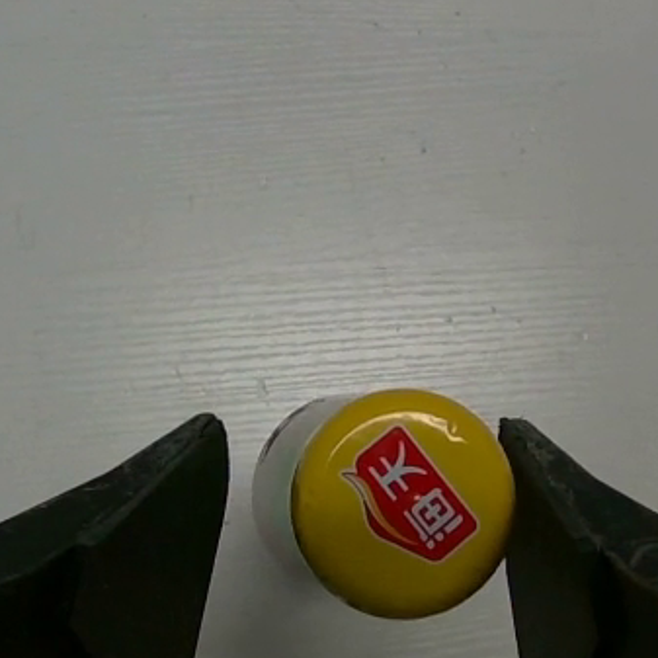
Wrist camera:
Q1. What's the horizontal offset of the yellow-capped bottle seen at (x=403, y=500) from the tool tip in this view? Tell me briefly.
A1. 0.008 meters to the right or so.

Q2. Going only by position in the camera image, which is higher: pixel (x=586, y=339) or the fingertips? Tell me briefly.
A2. Pixel (x=586, y=339) is higher in the camera image.

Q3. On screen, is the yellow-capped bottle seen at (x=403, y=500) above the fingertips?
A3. No.

